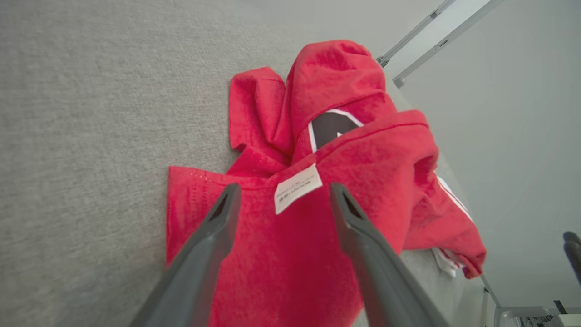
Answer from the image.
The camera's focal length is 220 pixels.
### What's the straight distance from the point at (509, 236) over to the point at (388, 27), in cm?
approx 101.6cm

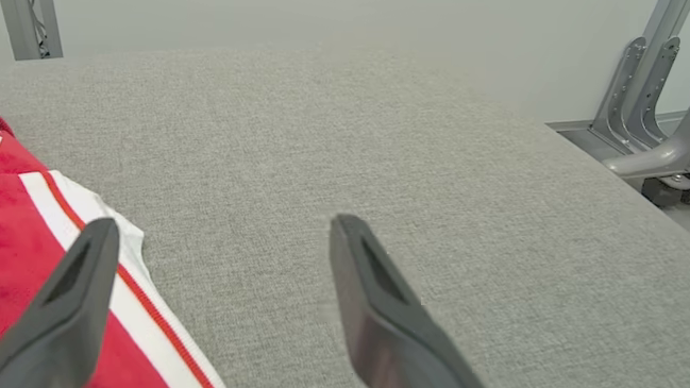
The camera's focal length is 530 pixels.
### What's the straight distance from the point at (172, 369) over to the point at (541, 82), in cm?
approx 97.5cm

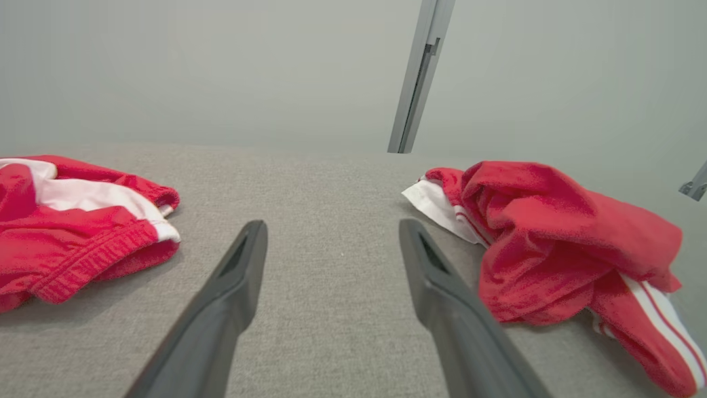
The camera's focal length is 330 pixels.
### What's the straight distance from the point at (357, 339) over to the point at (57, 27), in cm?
approx 75.4cm

